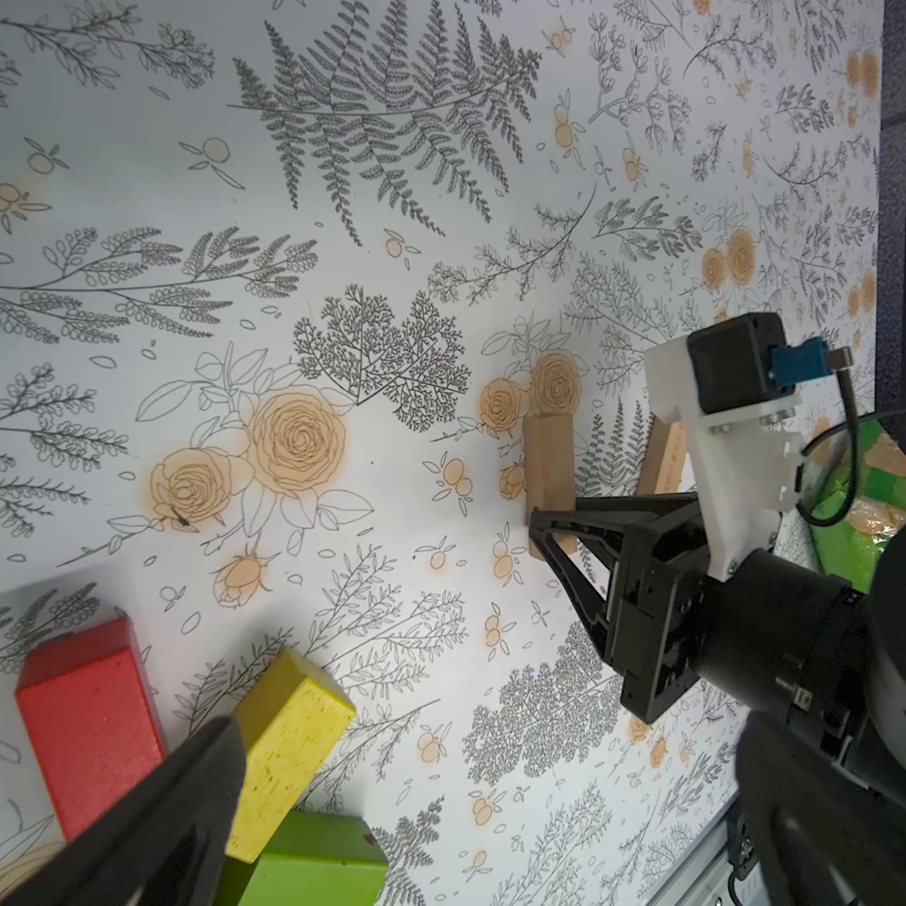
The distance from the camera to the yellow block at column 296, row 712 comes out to 190 mm.
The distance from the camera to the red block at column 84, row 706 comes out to 153 mm.
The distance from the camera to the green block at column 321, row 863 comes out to 202 mm.
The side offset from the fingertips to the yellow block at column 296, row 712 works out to 69 mm to the left.
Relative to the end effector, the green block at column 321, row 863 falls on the left.
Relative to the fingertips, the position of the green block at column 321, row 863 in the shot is lower.
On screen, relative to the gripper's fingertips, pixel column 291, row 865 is lower.
